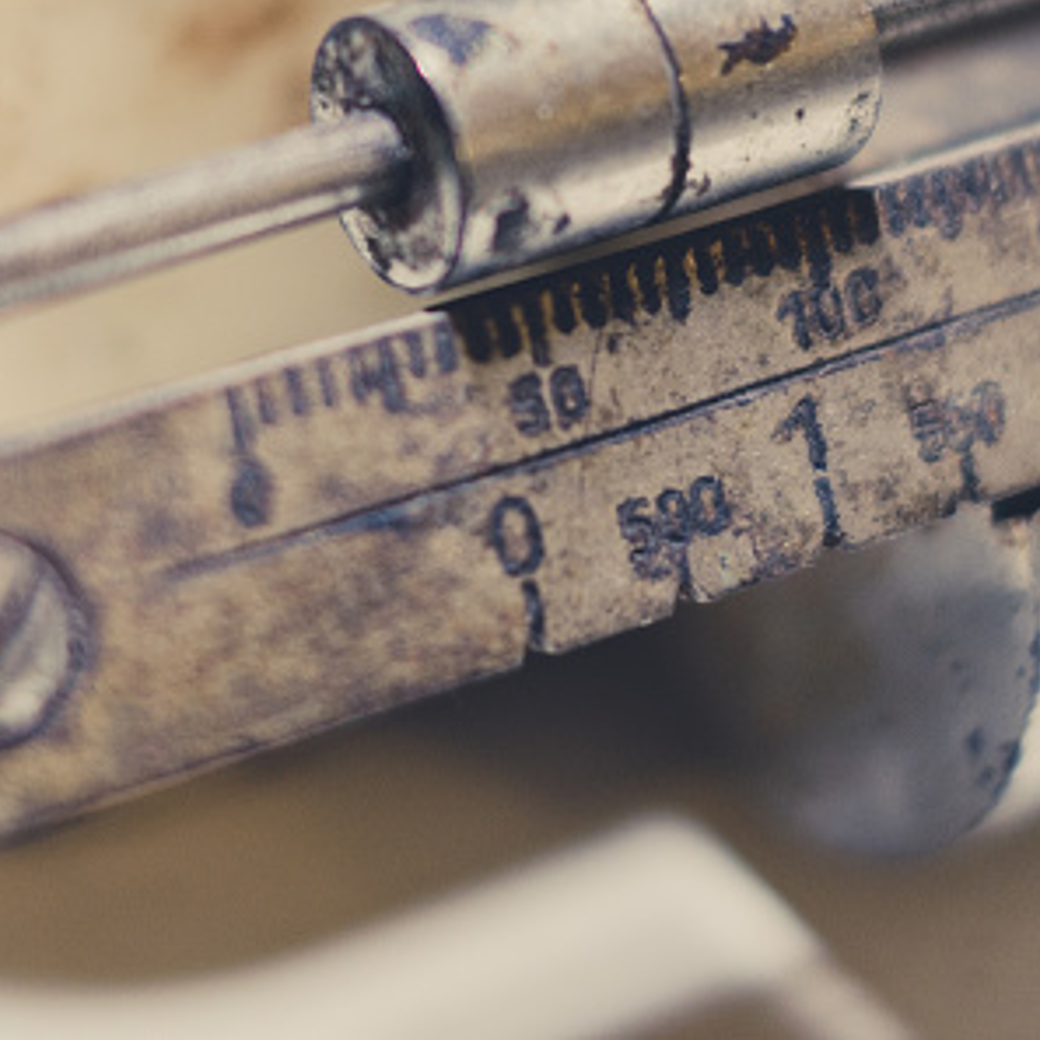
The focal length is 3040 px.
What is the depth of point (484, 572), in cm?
17.9
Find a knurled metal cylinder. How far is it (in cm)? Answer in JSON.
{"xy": [607, 92], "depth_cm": 17.3}
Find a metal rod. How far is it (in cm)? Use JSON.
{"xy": [117, 232], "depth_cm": 17.0}
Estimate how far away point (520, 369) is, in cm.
17.9
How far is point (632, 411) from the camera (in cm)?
18.1
